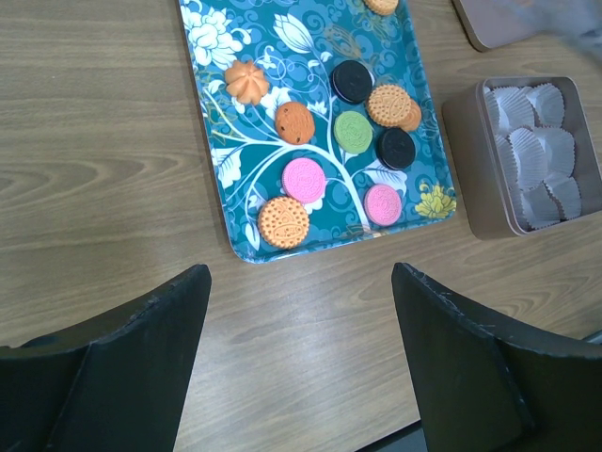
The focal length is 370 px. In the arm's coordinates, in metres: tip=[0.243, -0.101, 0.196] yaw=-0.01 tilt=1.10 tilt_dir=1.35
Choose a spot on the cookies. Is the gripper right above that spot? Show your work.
Cookies: at (303, 179)
Going straight down, the gripper lands at: (221, 284)
Offset right in the image ~ 0.073 m
Offset up in the image ~ 0.101 m
Image right, in the arm's axes = (cos(yaw), sin(yaw)) = (cos(-0.01), sin(-0.01)) = (1.000, -0.010)
Image up, in the arm's axes = (-sin(yaw), cos(yaw)) = (0.010, 1.000)
Move = offset right * image right + offset up * image up = 0.073 * (1.000, -0.010) + 0.101 * (0.010, 1.000) = (0.074, 0.100) m
Target = tip + move = (0.243, -0.101) + (0.074, 0.100) = (0.317, -0.001) m
Distance to move = sqrt(0.074**2 + 0.100**2) = 0.124 m
Lined up (within 0.02 m)? 0.124 >= 0.02, so no
